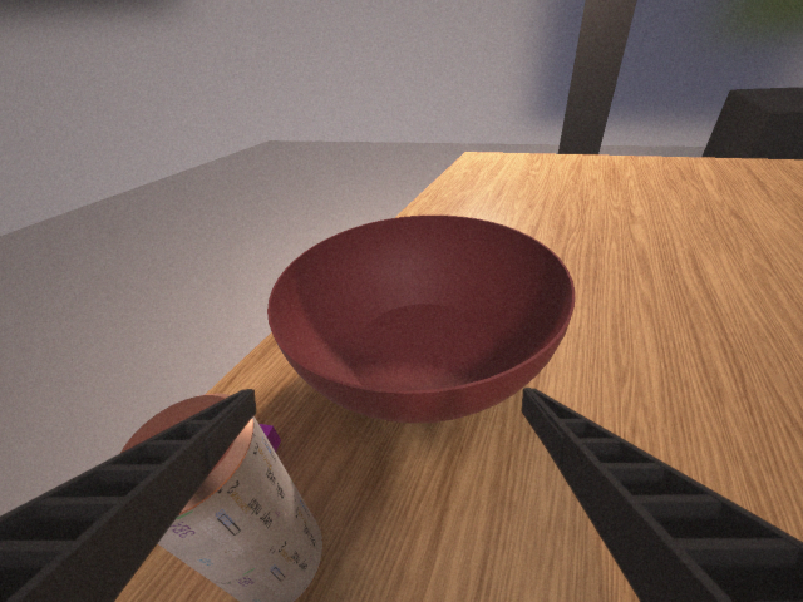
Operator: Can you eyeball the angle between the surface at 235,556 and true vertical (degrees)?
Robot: 0
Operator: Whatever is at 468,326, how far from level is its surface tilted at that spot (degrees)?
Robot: 0
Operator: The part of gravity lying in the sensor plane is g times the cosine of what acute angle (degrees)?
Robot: 37
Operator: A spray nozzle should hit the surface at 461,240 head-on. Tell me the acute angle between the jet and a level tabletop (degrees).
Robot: 15
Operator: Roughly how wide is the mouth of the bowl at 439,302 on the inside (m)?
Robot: 0.240
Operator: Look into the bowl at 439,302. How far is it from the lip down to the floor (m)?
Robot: 0.087
